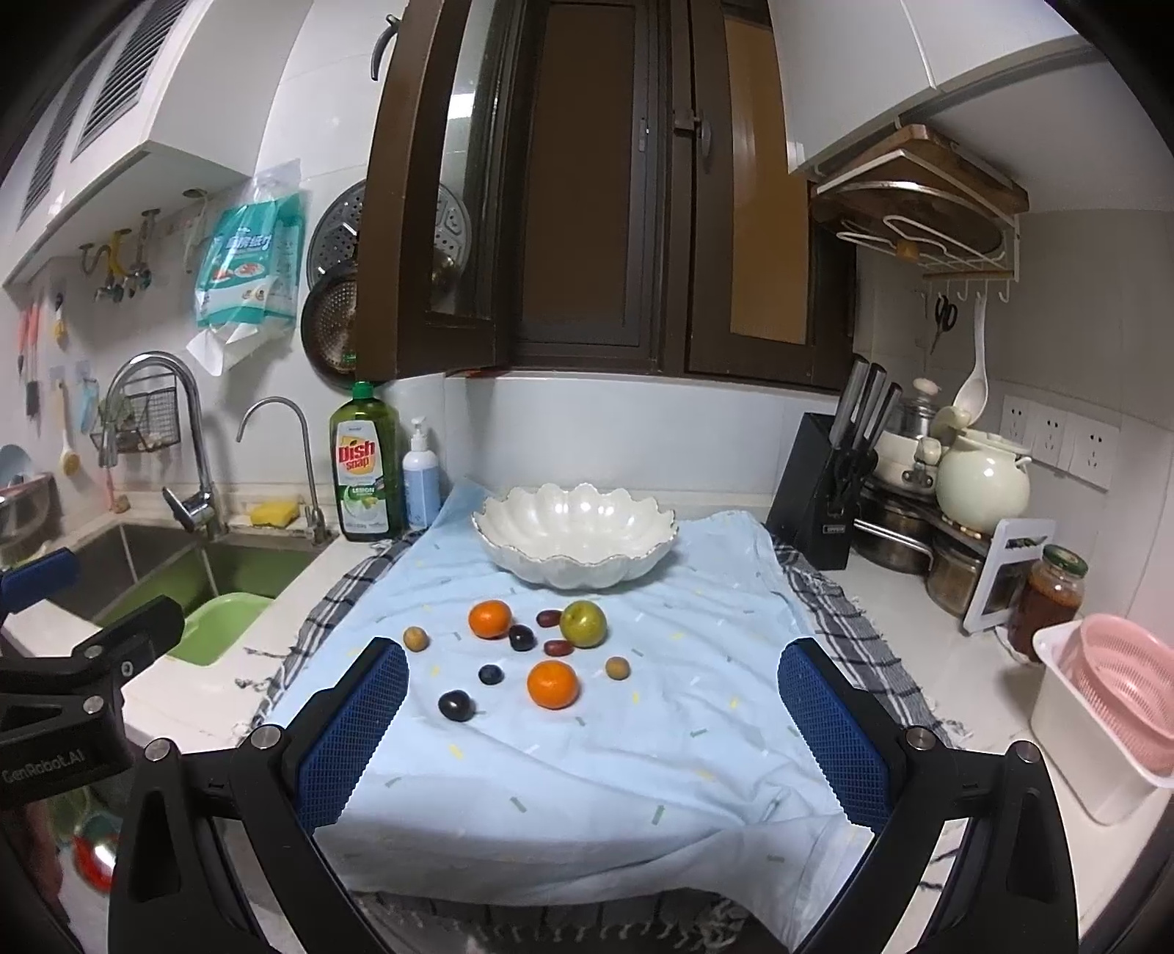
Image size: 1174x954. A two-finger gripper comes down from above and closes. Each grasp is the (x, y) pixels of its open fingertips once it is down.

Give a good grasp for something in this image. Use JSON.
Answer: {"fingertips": [[504, 684], [601, 702]]}

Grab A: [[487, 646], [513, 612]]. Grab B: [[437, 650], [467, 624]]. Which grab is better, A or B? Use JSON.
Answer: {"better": "A", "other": "finger_hits_object"}

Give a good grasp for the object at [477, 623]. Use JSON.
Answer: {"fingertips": [[486, 649], [518, 611]]}

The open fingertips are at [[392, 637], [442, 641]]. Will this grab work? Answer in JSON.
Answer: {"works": true}

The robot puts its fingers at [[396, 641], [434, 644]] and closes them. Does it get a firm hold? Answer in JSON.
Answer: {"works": true}

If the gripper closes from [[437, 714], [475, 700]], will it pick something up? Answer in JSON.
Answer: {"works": true}

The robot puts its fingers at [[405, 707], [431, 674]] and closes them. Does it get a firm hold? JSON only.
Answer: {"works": false, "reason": "misses"}

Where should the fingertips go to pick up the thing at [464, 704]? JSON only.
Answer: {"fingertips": [[448, 734], [465, 684]]}

